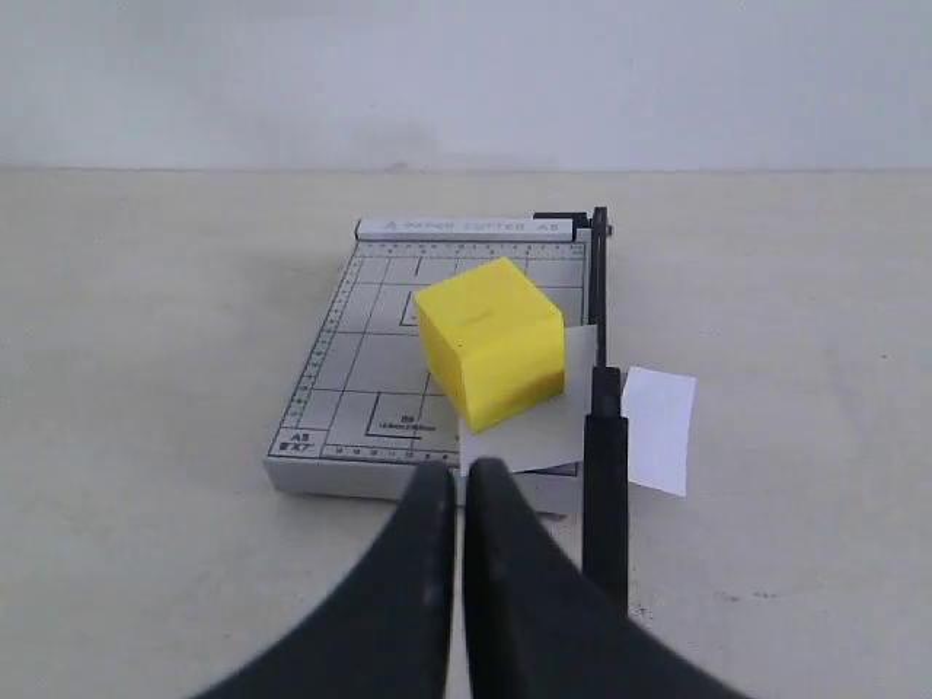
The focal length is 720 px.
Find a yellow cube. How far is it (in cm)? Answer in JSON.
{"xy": [490, 326], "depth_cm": 37.0}
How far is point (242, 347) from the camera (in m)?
0.528
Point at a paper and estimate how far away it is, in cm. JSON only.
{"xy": [656, 399], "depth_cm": 39.6}
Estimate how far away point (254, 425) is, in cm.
47.0
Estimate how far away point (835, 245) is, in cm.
54.2
